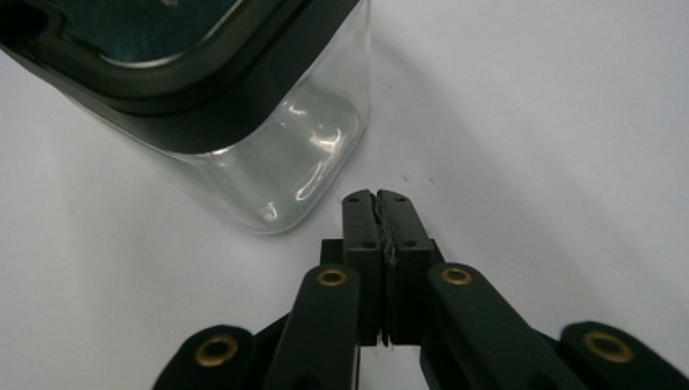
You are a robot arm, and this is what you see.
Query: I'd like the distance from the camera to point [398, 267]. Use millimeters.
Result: 74 millimeters
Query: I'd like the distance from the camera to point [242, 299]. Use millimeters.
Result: 127 millimeters
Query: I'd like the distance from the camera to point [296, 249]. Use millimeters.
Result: 133 millimeters
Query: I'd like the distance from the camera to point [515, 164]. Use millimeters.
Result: 141 millimeters
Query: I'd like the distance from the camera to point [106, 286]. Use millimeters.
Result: 132 millimeters
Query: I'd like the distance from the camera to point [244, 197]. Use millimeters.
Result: 142 millimeters
